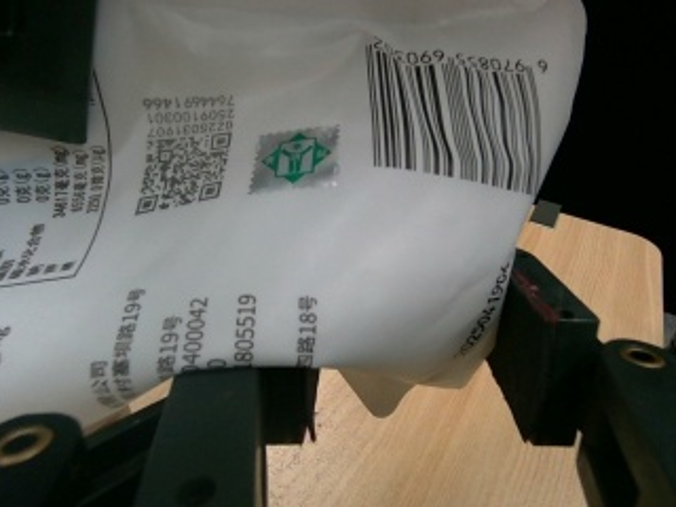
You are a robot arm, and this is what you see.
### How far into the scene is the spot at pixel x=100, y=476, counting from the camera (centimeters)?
Around 6.2 centimeters.

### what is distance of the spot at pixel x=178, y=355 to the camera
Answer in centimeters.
Around 6.8 centimeters.

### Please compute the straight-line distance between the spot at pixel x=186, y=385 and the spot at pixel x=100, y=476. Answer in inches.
Around 0.6 inches.

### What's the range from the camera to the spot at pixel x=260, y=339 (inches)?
Around 2.7 inches.

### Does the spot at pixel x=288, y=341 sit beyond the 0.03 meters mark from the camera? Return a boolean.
True

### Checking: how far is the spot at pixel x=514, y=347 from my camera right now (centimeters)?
Around 8.1 centimeters.

